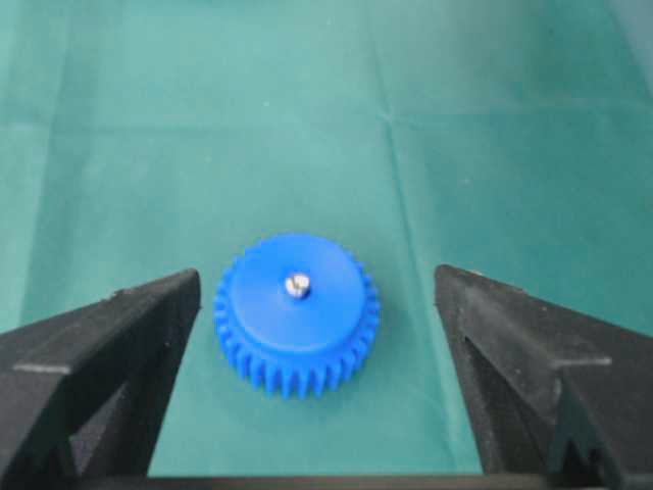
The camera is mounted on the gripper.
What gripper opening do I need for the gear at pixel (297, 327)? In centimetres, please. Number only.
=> 9.1
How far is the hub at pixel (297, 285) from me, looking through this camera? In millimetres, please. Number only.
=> 354
